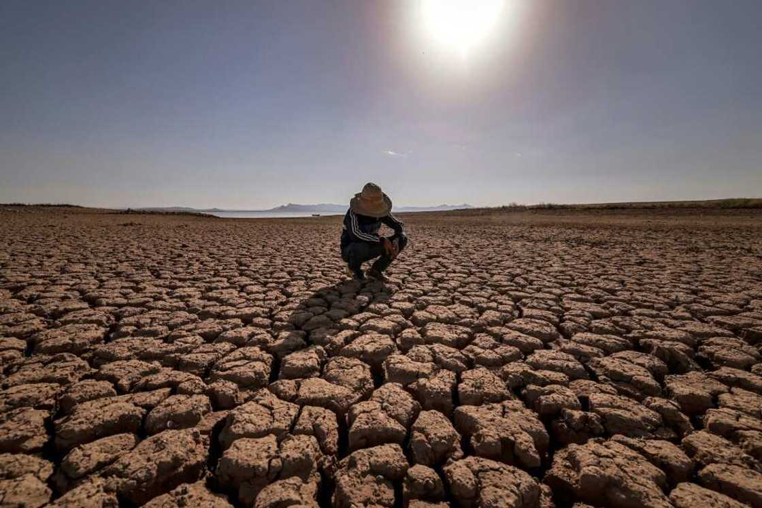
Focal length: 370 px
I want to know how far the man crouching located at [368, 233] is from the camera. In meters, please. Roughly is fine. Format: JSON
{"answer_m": 3.7}
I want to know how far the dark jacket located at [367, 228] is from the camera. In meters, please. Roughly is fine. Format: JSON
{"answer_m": 3.7}
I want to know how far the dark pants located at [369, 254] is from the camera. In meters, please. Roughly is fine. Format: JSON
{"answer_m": 3.7}
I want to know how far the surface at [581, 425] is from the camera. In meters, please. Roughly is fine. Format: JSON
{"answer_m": 1.7}
